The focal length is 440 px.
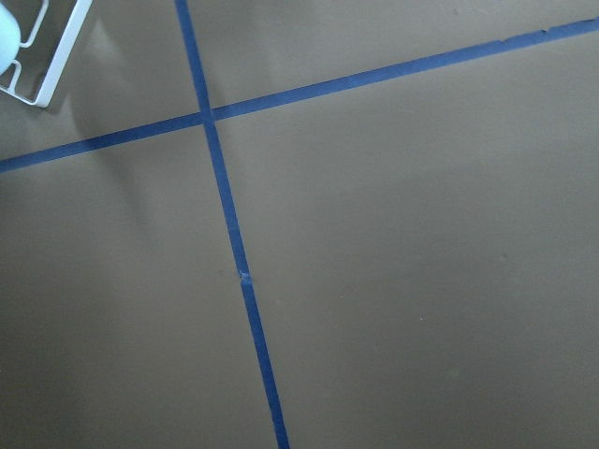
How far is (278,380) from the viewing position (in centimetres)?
36.7

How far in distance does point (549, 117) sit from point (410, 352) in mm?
213

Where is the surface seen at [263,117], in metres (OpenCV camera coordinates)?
(-0.029, -0.088, 0.348)

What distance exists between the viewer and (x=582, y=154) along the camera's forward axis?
13.05 inches

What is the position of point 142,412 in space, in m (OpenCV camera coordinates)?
(-0.137, 0.161, 0.379)

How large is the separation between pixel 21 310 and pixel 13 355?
0.141ft

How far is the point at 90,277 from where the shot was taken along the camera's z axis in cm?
37.2

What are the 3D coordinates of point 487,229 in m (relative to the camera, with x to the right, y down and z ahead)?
(0.147, 0.002, 0.343)

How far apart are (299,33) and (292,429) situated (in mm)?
326

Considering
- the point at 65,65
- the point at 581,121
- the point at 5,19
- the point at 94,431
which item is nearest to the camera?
the point at 5,19

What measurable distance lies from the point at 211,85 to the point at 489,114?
0.715 feet

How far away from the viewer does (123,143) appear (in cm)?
35.9

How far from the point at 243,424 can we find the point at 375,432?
112 millimetres

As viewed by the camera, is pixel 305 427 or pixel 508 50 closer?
pixel 508 50

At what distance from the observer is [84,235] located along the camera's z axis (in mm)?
369

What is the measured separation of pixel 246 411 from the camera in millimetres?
372

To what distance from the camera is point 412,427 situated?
1.186ft

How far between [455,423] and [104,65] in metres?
0.412

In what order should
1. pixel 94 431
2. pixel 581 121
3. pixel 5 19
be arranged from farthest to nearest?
pixel 94 431 → pixel 581 121 → pixel 5 19

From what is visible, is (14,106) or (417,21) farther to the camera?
(14,106)

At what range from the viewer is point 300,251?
0.356 meters

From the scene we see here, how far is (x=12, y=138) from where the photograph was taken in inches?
14.43
